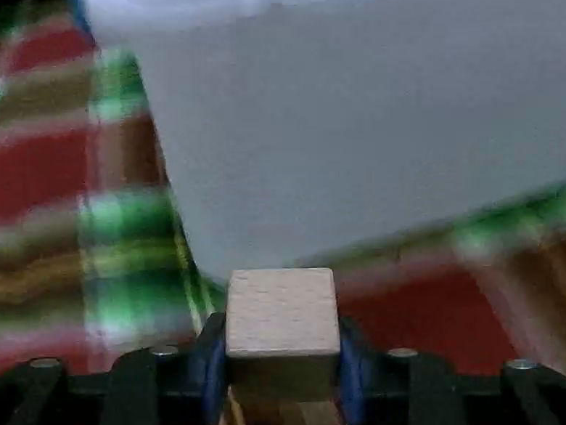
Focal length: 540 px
(1) What width must the gripper clear to close on the small wooden cube? Use cm.
Solution: 2.7 cm or so.
(2) The white plastic bin and the small wooden cube: which one is nearer to the camera?
Solution: The small wooden cube is nearer.
(3) If you stretched a string from the white plastic bin at (368, 54) straight to the small wooden cube at (280, 313), how long would it be? Use cm.
Solution: Just about 8.6 cm.
